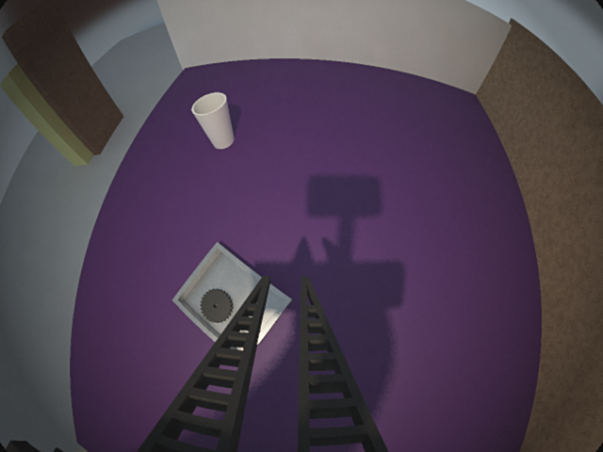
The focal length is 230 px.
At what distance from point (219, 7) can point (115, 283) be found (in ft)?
2.416

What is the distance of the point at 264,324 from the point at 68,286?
5.119 feet

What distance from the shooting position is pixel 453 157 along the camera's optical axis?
0.427 meters

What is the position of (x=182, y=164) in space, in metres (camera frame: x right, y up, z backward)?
(-0.248, 0.128, -0.425)

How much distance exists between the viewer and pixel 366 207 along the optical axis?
0.380 meters

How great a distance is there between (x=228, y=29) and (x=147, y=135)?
1.280 feet

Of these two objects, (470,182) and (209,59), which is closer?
(470,182)

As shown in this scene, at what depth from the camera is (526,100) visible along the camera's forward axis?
326 millimetres

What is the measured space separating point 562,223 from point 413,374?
0.442 meters

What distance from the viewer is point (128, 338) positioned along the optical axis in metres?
0.292

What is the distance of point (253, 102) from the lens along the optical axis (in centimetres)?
49.3

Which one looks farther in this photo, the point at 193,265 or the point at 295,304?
the point at 193,265

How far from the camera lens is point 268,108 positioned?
48.1cm

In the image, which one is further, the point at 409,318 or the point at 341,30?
the point at 341,30

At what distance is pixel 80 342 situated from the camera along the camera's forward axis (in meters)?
0.276

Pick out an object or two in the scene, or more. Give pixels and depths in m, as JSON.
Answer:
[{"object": "gear", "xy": [221, 304], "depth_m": 0.310}, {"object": "tray", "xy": [229, 282], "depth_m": 0.331}, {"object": "cup", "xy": [215, 120], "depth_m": 0.356}]

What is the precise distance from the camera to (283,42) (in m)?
0.531

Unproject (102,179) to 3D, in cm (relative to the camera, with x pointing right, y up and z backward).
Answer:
(-141.3, 33.1, -118.5)
